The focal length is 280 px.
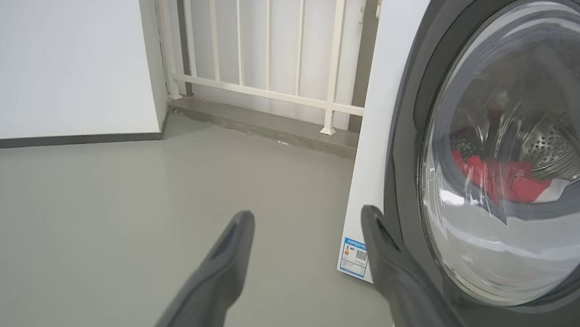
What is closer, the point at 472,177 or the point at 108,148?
the point at 472,177

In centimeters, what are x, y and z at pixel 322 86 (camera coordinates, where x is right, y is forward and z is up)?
(14.5, 121.6, 33.8)

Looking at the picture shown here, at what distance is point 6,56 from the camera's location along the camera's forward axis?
3.192ft

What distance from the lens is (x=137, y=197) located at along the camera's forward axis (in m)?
0.901

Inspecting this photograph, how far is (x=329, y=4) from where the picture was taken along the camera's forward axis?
105.7 centimetres

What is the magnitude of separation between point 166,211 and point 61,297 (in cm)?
31.0

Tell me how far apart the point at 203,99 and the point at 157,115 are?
411 millimetres

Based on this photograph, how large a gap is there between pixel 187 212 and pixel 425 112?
0.705 meters

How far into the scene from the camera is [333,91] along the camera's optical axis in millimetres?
1173

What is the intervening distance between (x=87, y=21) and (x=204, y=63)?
1.694ft

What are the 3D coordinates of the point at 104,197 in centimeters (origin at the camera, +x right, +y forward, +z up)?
(-56.6, 88.9, -10.5)

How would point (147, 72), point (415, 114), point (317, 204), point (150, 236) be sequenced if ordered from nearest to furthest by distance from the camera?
point (415, 114), point (150, 236), point (317, 204), point (147, 72)

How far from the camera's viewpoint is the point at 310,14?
43.39 inches

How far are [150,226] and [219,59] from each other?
893 mm

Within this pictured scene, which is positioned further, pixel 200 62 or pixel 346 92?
pixel 200 62

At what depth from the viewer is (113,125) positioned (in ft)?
3.824

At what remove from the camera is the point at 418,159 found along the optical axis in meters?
0.451

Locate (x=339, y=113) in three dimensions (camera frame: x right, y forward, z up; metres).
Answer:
(0.227, 1.271, 0.230)

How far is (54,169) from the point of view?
3.381ft

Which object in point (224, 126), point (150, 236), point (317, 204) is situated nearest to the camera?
point (150, 236)

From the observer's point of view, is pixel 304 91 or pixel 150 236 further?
pixel 304 91

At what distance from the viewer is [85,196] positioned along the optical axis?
2.940 feet

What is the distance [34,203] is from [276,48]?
100.0 centimetres
